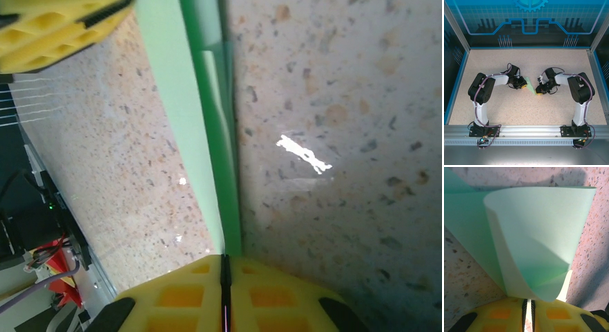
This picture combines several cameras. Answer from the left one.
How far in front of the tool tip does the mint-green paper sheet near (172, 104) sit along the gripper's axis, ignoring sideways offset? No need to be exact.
Something like 3 centimetres.
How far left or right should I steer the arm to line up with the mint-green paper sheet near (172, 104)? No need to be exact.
Around 2 centimetres to the left.
